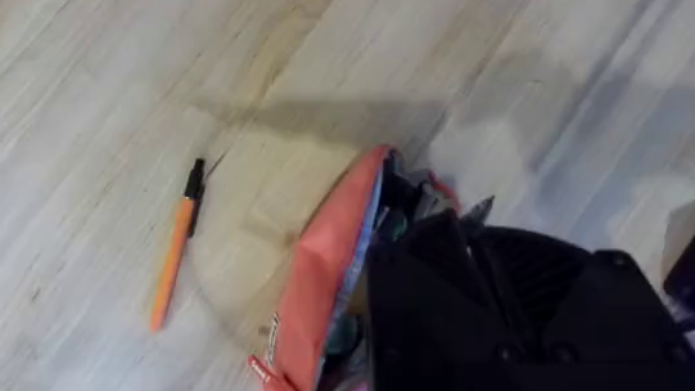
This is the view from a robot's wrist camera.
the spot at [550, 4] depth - 406mm
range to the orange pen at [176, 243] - 382mm
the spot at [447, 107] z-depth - 401mm
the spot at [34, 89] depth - 382mm
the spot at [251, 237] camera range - 391mm
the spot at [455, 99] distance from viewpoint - 401mm
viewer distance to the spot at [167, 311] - 387mm
